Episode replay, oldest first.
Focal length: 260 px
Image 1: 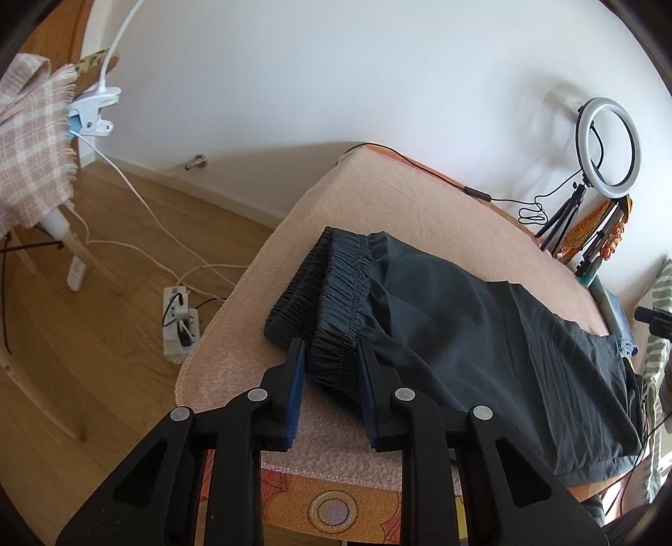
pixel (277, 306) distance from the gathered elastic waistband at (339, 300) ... 3.7 centimetres
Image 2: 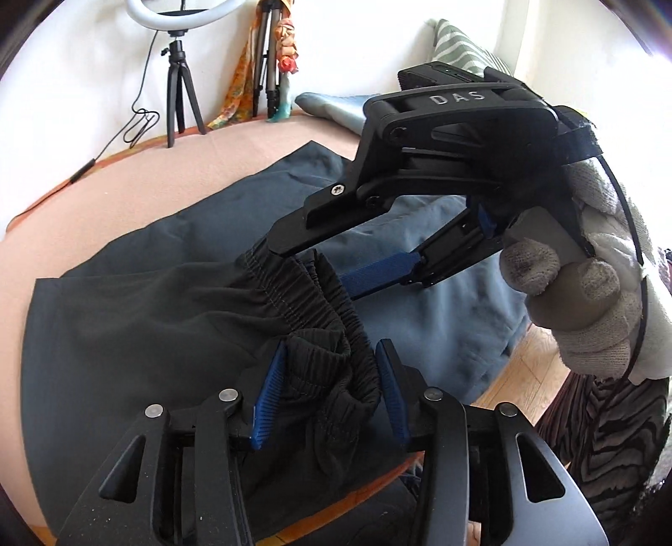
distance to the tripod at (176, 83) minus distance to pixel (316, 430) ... 17.7 centimetres
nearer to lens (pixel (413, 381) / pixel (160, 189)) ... pixel (413, 381)
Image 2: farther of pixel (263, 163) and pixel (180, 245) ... pixel (263, 163)
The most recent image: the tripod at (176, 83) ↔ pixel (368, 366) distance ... 48.8 centimetres
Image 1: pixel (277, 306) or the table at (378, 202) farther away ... the table at (378, 202)
